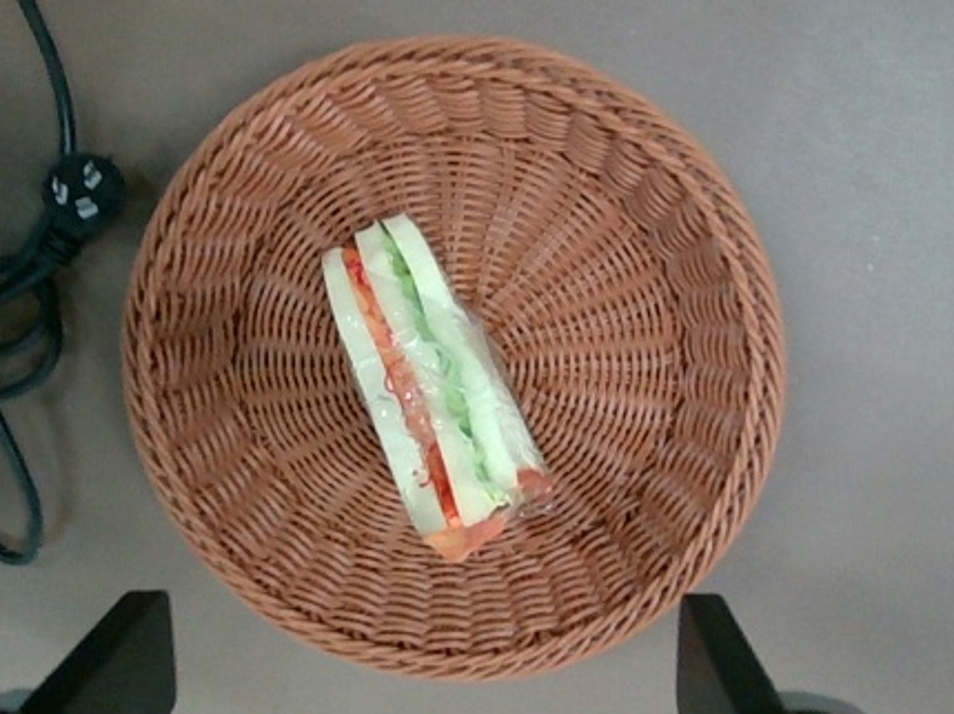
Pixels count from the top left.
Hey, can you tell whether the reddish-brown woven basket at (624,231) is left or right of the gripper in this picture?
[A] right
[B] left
[A] right
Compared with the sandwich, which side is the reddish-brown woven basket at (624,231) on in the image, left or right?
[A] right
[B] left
[A] right
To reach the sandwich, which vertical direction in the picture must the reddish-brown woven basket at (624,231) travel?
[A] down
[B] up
[A] down
